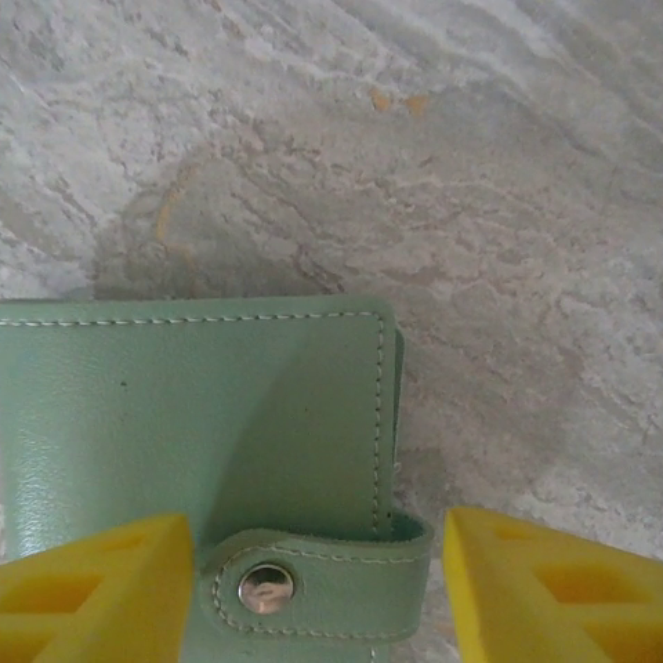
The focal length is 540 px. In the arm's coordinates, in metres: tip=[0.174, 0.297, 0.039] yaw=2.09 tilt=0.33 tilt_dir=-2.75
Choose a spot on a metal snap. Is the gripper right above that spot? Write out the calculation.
Metal snap: at (265, 590)
Where the gripper would land: (317, 527)
Gap right in the image: about -0.010 m
Gap up in the image: about -0.012 m
Image right, in the arm's axes = (cos(yaw), sin(yaw)) = (cos(2.09), sin(2.09)) = (-0.496, 0.868)
Image up, in the arm's axes = (-sin(yaw), cos(yaw)) = (-0.868, -0.496)
Move = gap right * image right + gap up * image up = -0.010 * (-0.496, 0.868) + (-0.012) * (-0.868, -0.496) = (0.015, -0.003) m
Goal = tip + move = (0.174, 0.297) + (0.015, -0.003) = (0.189, 0.294) m
Distance to move = sqrt(0.015^2 + (-0.003)^2) = 0.015 m
Lined up (within 0.02 m)? 0.015 < 0.02, so yes
